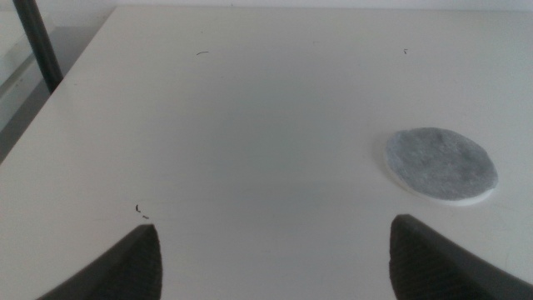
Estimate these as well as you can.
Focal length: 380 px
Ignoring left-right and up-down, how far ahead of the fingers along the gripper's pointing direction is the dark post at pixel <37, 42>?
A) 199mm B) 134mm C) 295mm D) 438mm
C
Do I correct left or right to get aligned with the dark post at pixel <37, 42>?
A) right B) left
B
